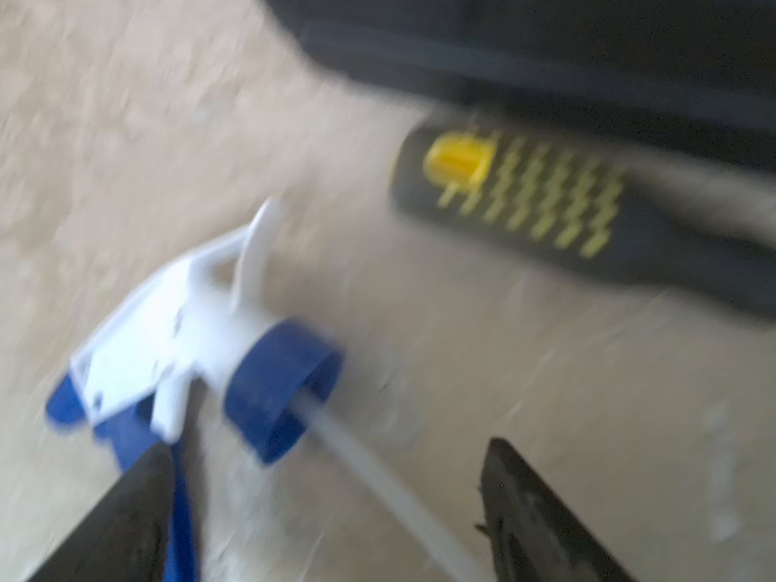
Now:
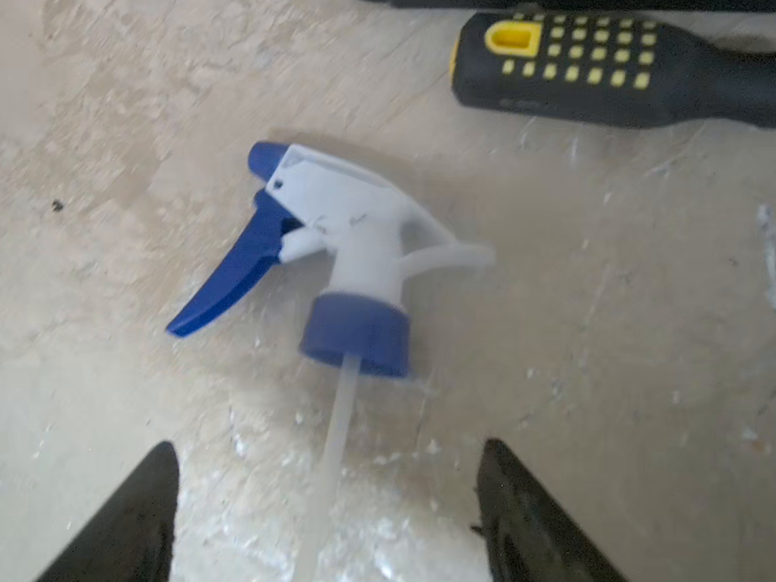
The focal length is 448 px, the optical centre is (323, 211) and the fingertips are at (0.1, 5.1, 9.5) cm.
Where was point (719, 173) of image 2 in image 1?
[675, 354]
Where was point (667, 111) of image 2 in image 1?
[622, 275]
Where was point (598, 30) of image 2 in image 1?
[558, 166]
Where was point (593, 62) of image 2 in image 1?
[545, 207]
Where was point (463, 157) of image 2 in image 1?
[395, 273]
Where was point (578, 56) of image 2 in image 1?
[529, 197]
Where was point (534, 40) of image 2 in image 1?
[481, 171]
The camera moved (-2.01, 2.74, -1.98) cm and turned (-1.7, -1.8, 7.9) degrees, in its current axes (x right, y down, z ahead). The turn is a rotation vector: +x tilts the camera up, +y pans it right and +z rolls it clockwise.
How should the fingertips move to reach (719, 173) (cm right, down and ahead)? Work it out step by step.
Same point in image 1: (675, 354)
Lens distortion: small, but non-square pixels can throw off triangulation
Depth by eye ~ 12.7 cm
Right of the camera = (x - centre x) * depth / focal length = (719 - 323) * 12.7 / 448 = 11.2 cm
Down from the camera = (y - centre y) * depth / focal length = (173 - 211) * 12.7 / 448 = -1.1 cm
From the fingertips = (right, down, depth) - fingertips = (11.2, -1.1, 12.7) - (0.1, 5.1, 9.5) = (11.1, -6.2, 3.2) cm
Would closing now pinch that exact spot? no
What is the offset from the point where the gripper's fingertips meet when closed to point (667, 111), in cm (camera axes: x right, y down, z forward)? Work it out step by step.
Same point in image 1: (622, 275)
Lens distortion: small, but non-square pixels can throw off triangulation
Depth by eye ~ 12.2 cm
Right of the camera ~ 9.4 cm
Down from the camera ~ -2.5 cm
From the fingertips = (right, down, depth) - fingertips = (9.4, -2.5, 12.2) - (0.1, 5.1, 9.5) = (9.3, -7.6, 2.7) cm
Would closing now pinch that exact spot? no
